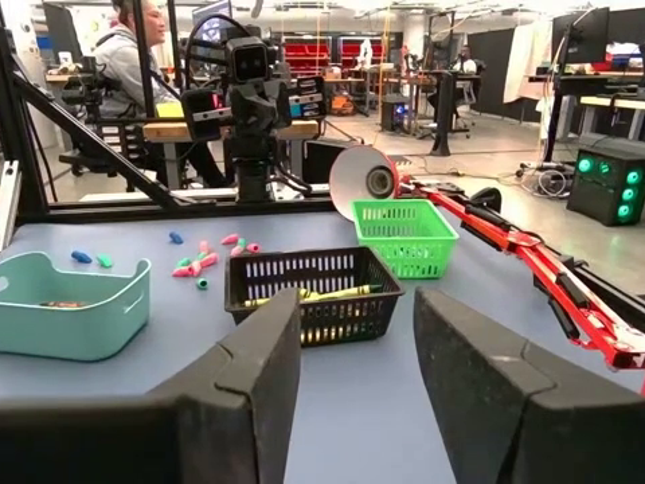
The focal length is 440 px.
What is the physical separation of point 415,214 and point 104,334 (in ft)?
1.420

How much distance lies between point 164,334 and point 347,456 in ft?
0.713

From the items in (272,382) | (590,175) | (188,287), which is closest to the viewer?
(272,382)

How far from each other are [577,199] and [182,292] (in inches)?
141.02

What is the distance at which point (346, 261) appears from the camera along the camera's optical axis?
1.620ft

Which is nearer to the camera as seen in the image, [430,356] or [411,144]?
[430,356]

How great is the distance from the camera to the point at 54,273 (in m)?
0.450

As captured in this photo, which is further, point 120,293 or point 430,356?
point 120,293

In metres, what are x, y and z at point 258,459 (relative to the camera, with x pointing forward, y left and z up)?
(0.063, 0.009, -0.032)

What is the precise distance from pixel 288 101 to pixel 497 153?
14.055 feet

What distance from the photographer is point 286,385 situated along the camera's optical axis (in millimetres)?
82

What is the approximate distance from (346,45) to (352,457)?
446.3 centimetres

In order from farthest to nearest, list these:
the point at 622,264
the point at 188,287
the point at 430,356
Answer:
the point at 622,264 → the point at 188,287 → the point at 430,356

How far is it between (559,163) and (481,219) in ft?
11.882

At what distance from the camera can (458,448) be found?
0.265ft

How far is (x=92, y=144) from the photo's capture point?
69.0 centimetres

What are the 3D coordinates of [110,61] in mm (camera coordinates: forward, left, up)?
(1805, 889, 759)

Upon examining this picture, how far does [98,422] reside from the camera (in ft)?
0.113

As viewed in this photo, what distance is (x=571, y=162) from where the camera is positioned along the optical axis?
382.9 cm

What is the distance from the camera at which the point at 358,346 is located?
0.398 meters

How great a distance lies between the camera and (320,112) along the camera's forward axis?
0.615 m

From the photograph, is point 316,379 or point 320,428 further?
point 316,379

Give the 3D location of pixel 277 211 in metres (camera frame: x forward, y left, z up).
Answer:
(0.766, 0.079, 0.053)
